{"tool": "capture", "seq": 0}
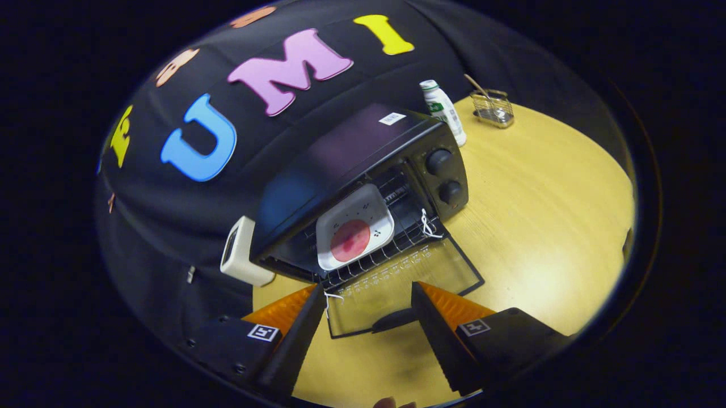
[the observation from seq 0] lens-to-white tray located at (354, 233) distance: 287 mm
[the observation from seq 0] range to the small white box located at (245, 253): 411 mm
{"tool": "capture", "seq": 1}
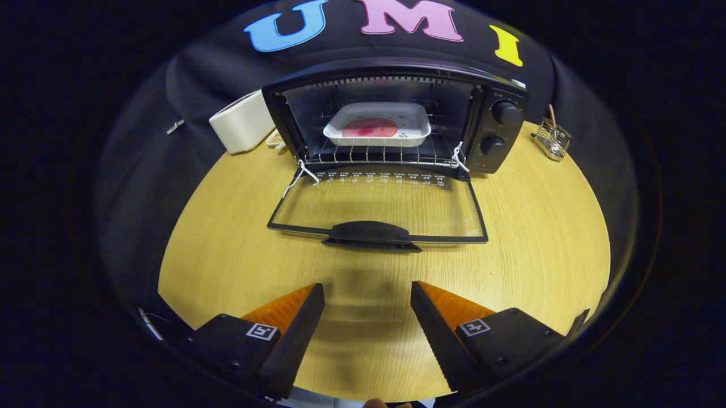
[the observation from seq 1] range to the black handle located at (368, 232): 199 mm
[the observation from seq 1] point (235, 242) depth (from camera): 238 mm
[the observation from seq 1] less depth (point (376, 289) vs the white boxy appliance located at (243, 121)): point (376, 289)
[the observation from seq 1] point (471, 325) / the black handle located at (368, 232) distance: 150 mm
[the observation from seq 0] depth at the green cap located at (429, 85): 289 mm
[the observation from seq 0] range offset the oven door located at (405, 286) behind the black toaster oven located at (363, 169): 83 mm
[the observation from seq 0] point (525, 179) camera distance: 261 mm
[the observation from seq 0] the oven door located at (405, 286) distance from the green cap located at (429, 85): 447 mm
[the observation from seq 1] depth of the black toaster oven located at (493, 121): 162 mm
